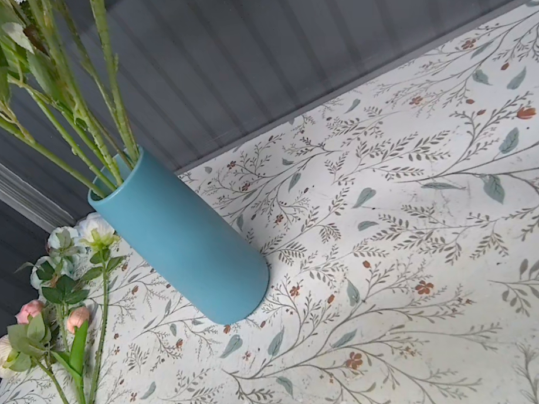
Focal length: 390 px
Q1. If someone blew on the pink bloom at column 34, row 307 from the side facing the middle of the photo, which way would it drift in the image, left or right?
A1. left

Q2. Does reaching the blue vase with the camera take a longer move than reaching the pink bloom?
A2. no

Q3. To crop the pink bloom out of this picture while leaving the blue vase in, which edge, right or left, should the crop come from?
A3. left

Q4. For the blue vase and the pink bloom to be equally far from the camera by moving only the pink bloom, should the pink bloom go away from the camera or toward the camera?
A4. toward the camera

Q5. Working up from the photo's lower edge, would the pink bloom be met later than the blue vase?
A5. no

